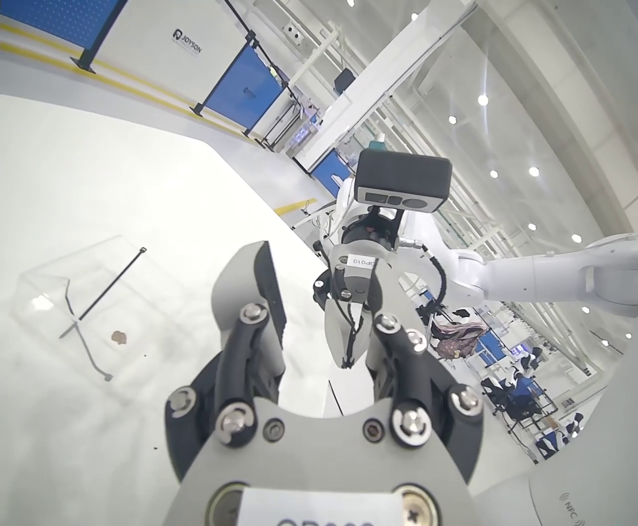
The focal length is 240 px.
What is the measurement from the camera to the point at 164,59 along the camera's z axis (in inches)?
83.77

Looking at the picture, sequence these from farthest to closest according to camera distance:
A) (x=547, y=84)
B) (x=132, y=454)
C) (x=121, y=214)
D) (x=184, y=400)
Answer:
(x=547, y=84) → (x=121, y=214) → (x=132, y=454) → (x=184, y=400)

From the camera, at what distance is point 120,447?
0.15m

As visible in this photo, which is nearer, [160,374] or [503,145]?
[160,374]

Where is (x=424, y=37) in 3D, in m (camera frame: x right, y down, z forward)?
(1.434, -3.242, 3.182)

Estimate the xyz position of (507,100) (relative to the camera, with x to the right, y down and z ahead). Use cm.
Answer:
(297.3, -264.3, 361.3)

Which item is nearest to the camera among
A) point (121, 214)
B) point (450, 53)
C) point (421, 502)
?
point (421, 502)

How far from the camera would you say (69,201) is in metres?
0.24

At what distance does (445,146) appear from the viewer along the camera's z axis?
4.96 metres

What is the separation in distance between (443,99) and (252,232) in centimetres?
563.2

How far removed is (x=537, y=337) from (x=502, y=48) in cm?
519.9

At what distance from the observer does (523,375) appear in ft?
13.24

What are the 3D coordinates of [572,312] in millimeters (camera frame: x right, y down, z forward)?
(5212, 1038, 4623)

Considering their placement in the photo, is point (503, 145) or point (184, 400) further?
point (503, 145)

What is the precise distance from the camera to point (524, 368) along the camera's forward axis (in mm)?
4222

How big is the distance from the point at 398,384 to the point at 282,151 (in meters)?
5.79

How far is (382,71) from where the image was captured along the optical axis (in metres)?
3.58

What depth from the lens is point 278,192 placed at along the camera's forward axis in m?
3.44

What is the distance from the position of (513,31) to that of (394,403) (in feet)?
15.44

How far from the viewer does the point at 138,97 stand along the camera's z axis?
6.883ft

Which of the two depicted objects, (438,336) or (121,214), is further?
(438,336)

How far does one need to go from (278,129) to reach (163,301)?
5.23m

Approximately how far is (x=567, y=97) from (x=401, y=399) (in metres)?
4.77
